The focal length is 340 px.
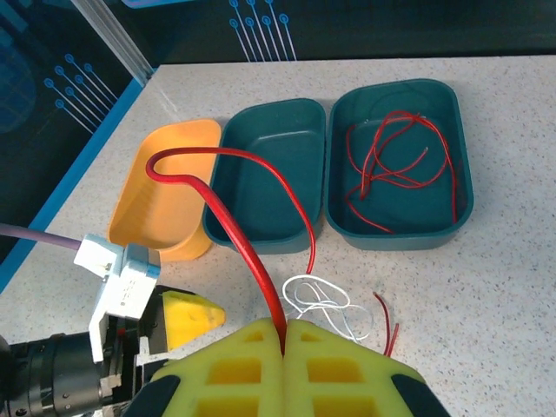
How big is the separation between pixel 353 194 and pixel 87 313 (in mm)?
447

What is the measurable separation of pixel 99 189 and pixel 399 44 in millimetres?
619

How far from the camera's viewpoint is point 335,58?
25.43 inches

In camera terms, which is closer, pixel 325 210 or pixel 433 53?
pixel 325 210

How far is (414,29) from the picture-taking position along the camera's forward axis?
0.546 metres

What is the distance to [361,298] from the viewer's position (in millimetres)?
410

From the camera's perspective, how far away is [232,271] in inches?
19.09

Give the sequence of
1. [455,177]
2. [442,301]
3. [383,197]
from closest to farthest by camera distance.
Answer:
[442,301] < [455,177] < [383,197]

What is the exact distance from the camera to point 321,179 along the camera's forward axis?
43.5 centimetres

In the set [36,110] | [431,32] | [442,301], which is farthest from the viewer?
[36,110]

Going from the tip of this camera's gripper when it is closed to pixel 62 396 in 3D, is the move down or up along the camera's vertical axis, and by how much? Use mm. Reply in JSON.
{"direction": "down", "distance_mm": 89}

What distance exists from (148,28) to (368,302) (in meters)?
0.741

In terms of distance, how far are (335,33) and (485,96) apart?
273mm

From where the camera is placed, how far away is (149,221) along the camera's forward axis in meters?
0.574

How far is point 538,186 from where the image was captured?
41.0 cm

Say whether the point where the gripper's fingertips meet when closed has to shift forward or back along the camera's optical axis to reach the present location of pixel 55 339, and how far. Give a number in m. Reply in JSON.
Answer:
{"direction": "forward", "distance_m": 0.156}

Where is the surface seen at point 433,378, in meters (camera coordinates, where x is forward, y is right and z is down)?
(0.348, 0.159, 0.172)

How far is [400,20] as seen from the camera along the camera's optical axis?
54.1 centimetres

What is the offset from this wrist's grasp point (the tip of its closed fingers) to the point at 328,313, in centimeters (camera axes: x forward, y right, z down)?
(32.1, 5.9, 8.9)

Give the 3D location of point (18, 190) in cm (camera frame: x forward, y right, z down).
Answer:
(67.5, -52.3, -4.3)

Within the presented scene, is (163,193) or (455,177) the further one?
(163,193)

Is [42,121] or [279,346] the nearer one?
[279,346]

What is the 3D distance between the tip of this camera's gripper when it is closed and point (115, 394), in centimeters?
20.1

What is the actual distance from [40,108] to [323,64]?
1.892ft

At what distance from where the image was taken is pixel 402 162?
1.582 feet

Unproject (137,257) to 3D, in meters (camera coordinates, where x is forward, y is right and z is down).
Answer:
(0.231, -0.096, 0.031)

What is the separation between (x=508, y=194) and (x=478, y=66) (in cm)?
23.8
